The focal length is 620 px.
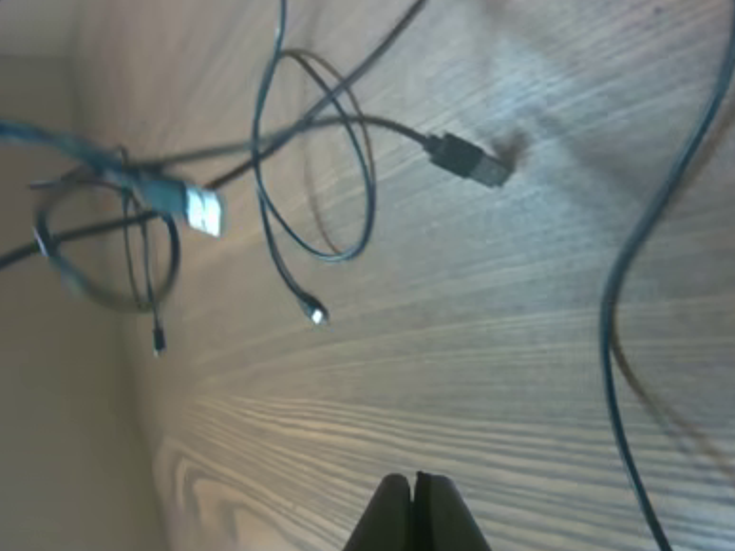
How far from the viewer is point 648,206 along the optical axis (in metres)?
0.195

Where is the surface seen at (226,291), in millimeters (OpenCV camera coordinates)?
(-117, 14, 531)

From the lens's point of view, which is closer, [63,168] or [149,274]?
[149,274]

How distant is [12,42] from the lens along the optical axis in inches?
33.66

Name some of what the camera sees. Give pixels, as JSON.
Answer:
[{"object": "knot", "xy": [122, 204]}, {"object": "strand", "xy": [648, 225]}]

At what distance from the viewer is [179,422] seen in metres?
0.733

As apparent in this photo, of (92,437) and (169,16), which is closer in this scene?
(169,16)

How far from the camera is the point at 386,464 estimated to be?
14.19 inches

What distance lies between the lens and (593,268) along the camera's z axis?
0.715 feet

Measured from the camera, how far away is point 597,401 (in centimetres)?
22.6

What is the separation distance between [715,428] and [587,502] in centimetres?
6.9

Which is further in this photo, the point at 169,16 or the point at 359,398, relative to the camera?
the point at 169,16

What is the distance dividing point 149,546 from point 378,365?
69.6 cm

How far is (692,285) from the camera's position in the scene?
18.7cm

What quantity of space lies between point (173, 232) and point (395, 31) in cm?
39.9

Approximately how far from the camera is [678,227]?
0.614ft

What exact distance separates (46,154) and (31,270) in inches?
6.49

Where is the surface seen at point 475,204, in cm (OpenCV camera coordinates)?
(4.7, -3.1, 26.3)
